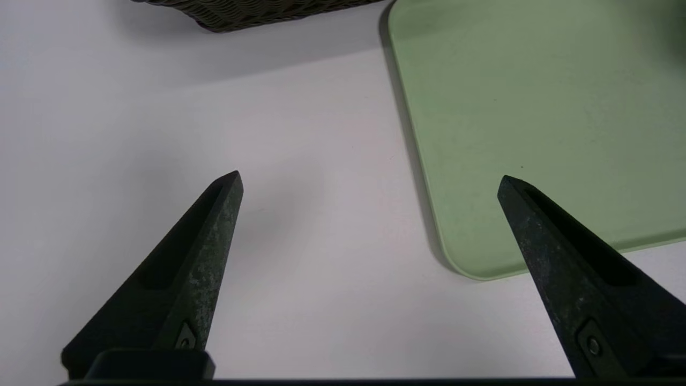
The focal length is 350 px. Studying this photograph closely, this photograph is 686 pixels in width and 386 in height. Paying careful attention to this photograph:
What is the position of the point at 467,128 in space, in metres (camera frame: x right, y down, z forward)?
(0.112, -0.060, 0.309)

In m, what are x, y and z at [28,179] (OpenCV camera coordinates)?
(-0.292, -0.015, 0.318)

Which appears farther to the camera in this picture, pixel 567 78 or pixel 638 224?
pixel 567 78

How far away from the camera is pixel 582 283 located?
0.08m

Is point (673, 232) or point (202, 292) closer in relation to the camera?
point (202, 292)

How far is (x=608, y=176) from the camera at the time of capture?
29.7 centimetres

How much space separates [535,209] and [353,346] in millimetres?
224

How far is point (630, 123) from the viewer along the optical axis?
11.98 inches

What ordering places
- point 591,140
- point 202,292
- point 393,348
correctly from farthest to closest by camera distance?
1. point 591,140
2. point 393,348
3. point 202,292

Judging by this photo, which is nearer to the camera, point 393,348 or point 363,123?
point 393,348

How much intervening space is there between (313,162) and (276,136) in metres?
0.04

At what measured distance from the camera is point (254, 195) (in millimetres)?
307

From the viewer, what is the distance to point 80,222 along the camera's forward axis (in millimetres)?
309

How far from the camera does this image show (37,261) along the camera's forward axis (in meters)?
0.30

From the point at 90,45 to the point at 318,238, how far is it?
0.30m

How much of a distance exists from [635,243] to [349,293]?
244 millimetres

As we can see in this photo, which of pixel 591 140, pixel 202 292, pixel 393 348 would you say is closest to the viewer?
pixel 202 292

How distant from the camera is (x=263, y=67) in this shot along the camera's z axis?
1.074ft

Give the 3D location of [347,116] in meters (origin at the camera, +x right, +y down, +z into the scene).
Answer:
(0.005, -0.072, 0.316)

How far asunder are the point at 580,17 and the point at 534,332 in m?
0.29

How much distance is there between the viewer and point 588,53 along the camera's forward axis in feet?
1.04

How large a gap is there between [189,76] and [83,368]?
1.058ft

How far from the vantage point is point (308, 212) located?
11.94 inches
